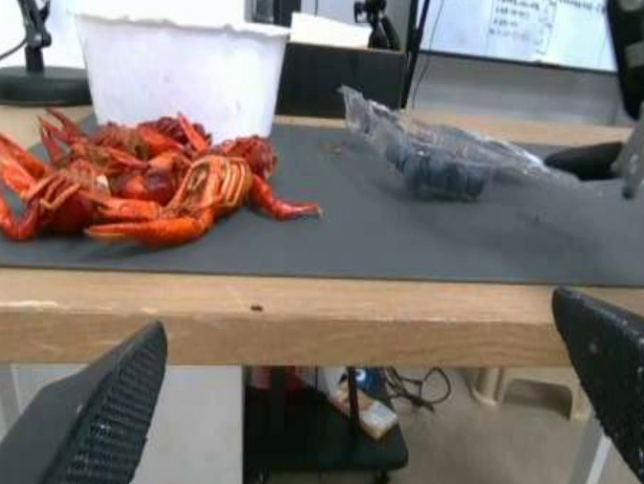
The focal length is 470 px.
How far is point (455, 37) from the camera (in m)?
2.498
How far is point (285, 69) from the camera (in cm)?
66.9
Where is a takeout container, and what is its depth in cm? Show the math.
Position in the image: (151, 68)
Edges: (88, 72), (278, 84)
Size in the image = √((278 − 88)² + (84 − 72)²) = 190 px
Actual size ≈ 18.6 cm
Distance = focal length × actual size ÷ size in the image = 470 × 18.6 ÷ 190 = 46.0 cm
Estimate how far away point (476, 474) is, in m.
1.298
